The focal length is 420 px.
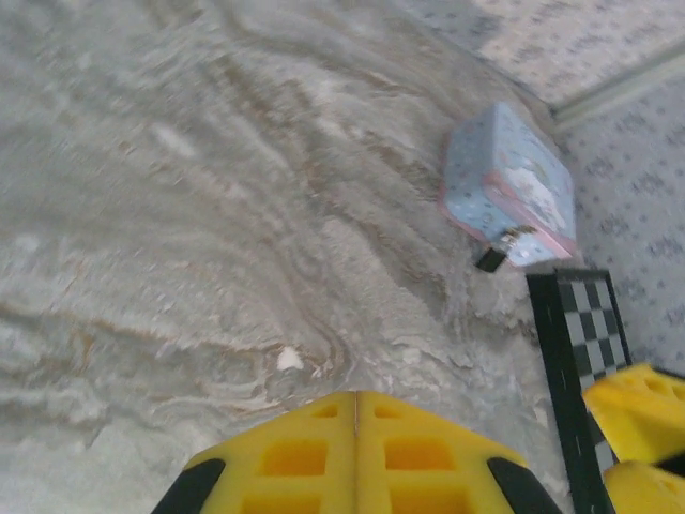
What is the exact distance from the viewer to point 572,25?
621 millimetres

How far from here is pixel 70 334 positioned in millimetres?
233

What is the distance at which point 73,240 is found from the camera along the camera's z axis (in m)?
0.24

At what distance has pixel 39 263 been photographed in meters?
0.23

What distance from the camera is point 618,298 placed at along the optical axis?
0.74 meters

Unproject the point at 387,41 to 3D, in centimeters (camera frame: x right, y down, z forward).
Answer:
(4.8, -25.7, 49.6)

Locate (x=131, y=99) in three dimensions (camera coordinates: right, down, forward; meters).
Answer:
(-0.149, -0.109, 0.286)

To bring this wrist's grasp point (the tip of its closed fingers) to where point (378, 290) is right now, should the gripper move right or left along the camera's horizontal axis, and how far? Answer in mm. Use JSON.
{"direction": "right", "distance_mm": 27}

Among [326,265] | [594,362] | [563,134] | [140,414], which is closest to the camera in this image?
[140,414]

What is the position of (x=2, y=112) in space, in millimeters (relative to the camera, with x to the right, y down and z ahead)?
(-197, -83, 238)

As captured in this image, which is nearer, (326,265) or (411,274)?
(326,265)

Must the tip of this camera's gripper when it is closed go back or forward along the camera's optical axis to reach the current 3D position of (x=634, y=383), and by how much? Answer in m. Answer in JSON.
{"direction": "forward", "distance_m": 0.103}

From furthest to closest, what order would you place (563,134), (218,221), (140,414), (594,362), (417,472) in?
(563,134)
(594,362)
(218,221)
(140,414)
(417,472)

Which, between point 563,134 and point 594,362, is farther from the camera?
point 563,134

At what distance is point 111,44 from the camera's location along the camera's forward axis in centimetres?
28.6

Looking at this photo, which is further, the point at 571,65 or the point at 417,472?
the point at 571,65

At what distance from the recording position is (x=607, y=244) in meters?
0.76

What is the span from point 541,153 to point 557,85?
35.2 cm

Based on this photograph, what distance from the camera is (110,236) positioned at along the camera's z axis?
0.26 meters

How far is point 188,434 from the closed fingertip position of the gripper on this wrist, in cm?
20.8

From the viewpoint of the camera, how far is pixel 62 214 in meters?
0.24

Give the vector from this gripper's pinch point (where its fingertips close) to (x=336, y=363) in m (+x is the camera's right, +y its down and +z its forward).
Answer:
(-0.010, 0.051, 0.248)

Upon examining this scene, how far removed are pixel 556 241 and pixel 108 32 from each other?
47.0 centimetres

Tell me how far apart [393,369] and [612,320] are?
1.393 feet

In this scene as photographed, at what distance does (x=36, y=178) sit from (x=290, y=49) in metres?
0.25

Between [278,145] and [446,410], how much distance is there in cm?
29.5

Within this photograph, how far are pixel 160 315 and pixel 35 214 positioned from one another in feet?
0.29
